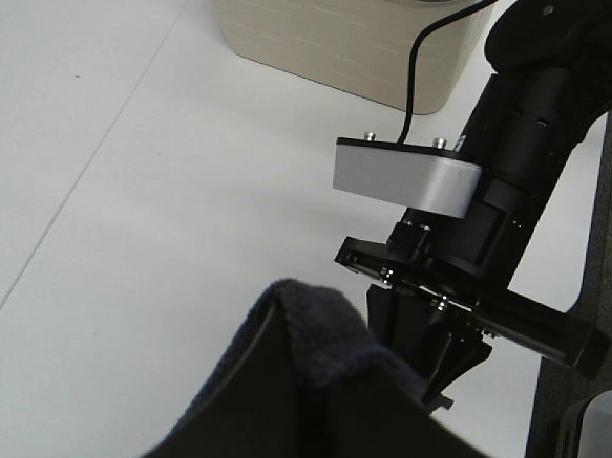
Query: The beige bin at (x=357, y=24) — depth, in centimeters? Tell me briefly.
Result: 51.9 cm from the camera.
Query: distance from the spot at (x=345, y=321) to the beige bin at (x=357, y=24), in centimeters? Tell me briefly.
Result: About 47.5 cm, straight-line.
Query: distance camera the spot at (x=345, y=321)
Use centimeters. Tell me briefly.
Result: Roughly 10.4 cm.
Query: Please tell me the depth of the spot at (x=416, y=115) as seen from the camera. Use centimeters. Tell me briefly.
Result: Around 62.6 cm.
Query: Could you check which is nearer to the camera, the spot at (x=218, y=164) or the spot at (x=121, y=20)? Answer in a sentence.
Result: That would be the spot at (x=218, y=164).
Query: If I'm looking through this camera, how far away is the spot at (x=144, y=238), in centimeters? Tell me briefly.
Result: Around 61.7 cm.
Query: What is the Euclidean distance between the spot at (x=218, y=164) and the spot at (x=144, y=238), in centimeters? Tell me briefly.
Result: approx 12.7 cm
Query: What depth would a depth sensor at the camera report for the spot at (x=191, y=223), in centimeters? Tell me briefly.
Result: Somewhere near 61.5 cm.
